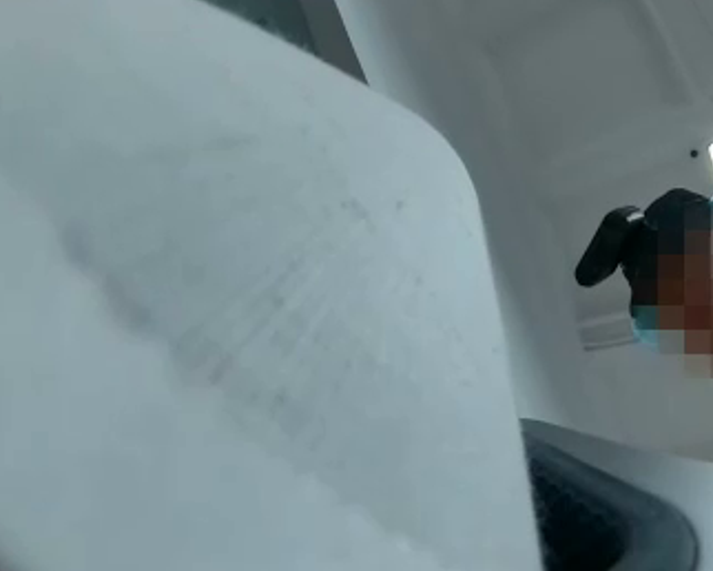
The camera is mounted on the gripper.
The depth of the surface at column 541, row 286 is 195.1 cm.
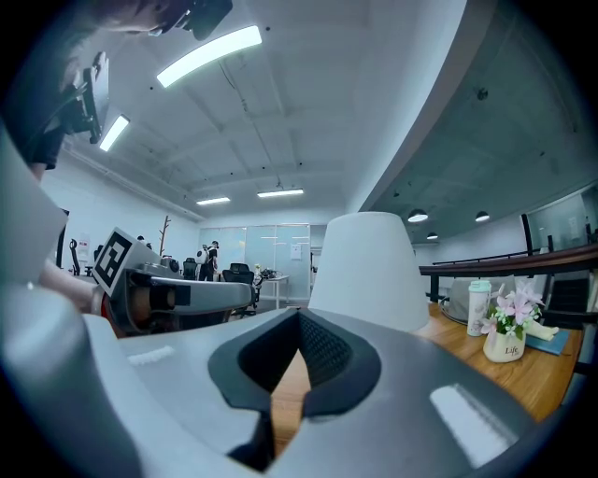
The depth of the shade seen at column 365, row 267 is 16.5 cm.
